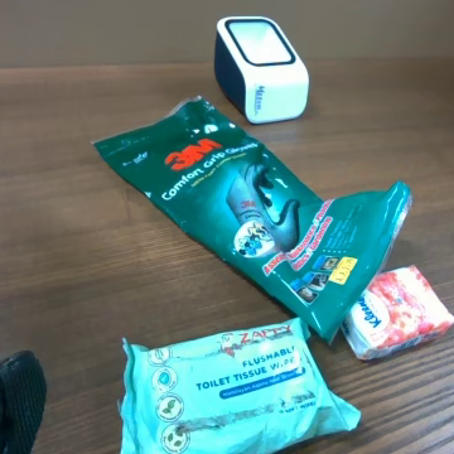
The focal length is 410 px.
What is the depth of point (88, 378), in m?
0.246
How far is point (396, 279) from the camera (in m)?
0.305
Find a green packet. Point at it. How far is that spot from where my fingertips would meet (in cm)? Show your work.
Where the fingertips would meet: pixel (252, 372), depth ~ 9.5 cm
Green packet: pixel (228, 395), depth ~ 22.1 cm
Ahead = object depth - fingertip depth = 22.1 - 9.5 = 12.6 cm
Right of the fingertips ~ -1.4 cm
Down from the fingertips ~ 5.7 cm
Straight-line distance = sqrt(ahead**2 + right**2 + down**2) = sqrt(12.6**2 + (-1.4)**2 + 5.7**2) = 13.9 cm
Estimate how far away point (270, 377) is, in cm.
22.8
